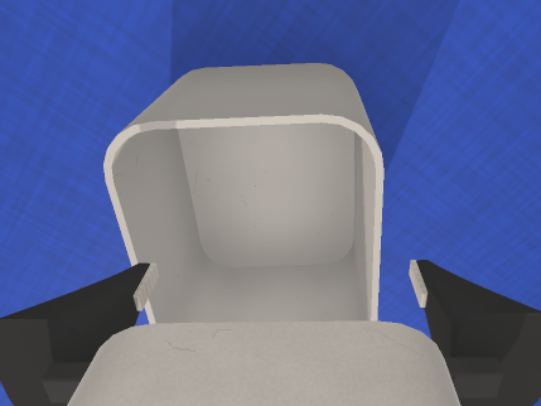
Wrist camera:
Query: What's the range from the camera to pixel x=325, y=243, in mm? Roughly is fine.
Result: 254 mm
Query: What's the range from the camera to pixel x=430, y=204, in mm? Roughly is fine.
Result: 239 mm
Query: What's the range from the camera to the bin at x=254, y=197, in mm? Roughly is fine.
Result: 242 mm
